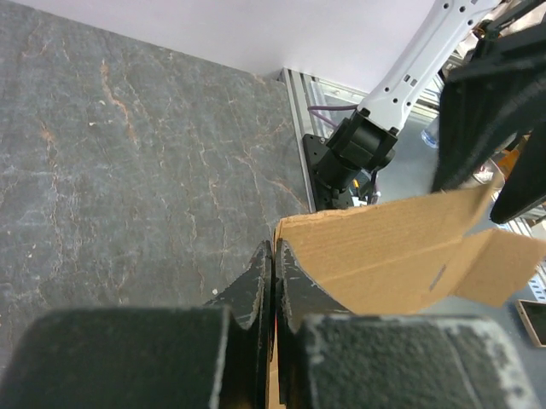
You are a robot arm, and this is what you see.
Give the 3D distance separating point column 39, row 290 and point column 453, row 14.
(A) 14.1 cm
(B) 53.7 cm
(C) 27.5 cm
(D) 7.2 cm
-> B
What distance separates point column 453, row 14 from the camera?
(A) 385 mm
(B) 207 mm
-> A
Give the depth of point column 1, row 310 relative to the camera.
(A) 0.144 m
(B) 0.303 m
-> B
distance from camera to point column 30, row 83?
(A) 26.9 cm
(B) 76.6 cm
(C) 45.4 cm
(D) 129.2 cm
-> C
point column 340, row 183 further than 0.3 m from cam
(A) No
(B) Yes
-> B
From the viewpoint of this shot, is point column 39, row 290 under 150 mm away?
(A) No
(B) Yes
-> A
